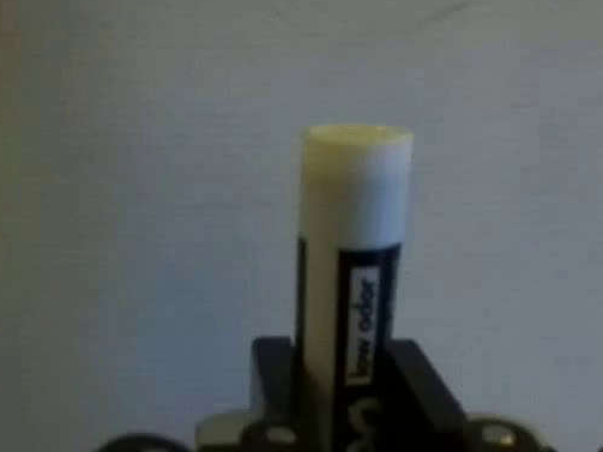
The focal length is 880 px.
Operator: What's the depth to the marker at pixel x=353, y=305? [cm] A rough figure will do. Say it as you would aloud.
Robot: fifteen centimetres
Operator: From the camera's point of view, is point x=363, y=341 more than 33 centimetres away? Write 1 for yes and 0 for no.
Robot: 0
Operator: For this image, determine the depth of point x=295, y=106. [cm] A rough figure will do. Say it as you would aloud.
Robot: twenty centimetres
